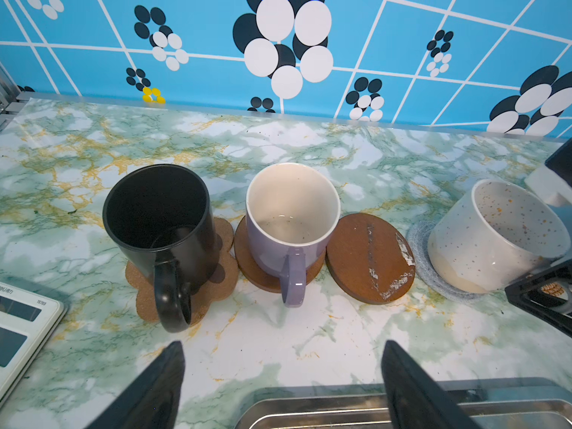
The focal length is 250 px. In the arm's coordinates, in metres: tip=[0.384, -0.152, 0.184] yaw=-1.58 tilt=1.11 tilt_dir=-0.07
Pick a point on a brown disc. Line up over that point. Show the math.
Brown disc: at (372, 271)
Where the gripper would land: (256, 388)
Error right in the picture ≈ 0.128 m
Error up in the picture ≈ 0.107 m
Picture right, in the arm's axes = (cos(yaw), sin(yaw)) = (cos(-1.58), sin(-1.58)) = (-0.009, -1.000)
Picture up, in the arm's axes = (-sin(yaw), cos(yaw)) = (1.000, -0.009)
Move = error right · picture right + error up · picture up = 0.128 · (-0.009, -1.000) + 0.107 · (1.000, -0.009) = (0.106, -0.129) m
New position = tip + move = (0.384, -0.152) + (0.106, -0.129) = (0.490, -0.281) m
Length of the move = √(0.106² + (-0.129)²) = 0.167 m
Lined up to begin with (within 0.02 m)? 0.167 ≥ 0.02, so no
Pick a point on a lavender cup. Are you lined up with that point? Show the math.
Lavender cup: at (292, 197)
Where the gripper would land: (256, 388)
Error right in the picture ≈ 0.027 m
Error up in the picture ≈ 0.163 m
Picture right, in the arm's axes = (cos(yaw), sin(yaw)) = (cos(-1.58), sin(-1.58)) = (-0.009, -1.000)
Picture up, in the arm's axes = (-sin(yaw), cos(yaw)) = (1.000, -0.009)
Move = error right · picture right + error up · picture up = 0.027 · (-0.009, -1.000) + 0.163 · (1.000, -0.009) = (0.163, -0.028) m
New position = tip + move = (0.384, -0.152) + (0.163, -0.028) = (0.547, -0.180) m
Length of the move = √(0.163² + (-0.028)²) = 0.165 m
Lined up (within 0.02 m)? 0.165 ≥ 0.02, so no
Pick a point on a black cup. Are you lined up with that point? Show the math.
Black cup: at (157, 207)
Where the gripper would land: (256, 388)
Error right in the picture ≈ -0.109 m
Error up in the picture ≈ 0.136 m
Picture right, in the arm's axes = (cos(yaw), sin(yaw)) = (cos(-1.58), sin(-1.58)) = (-0.009, -1.000)
Picture up, in the arm's axes = (-sin(yaw), cos(yaw)) = (1.000, -0.009)
Move = error right · picture right + error up · picture up = -0.109 · (-0.009, -1.000) + 0.136 · (1.000, -0.009) = (0.137, 0.108) m
New position = tip + move = (0.384, -0.152) + (0.137, 0.108) = (0.521, -0.044) m
Length of the move = √(0.137² + 0.108²) = 0.174 m
Lined up (within 0.02 m)? 0.174 ≥ 0.02, so no
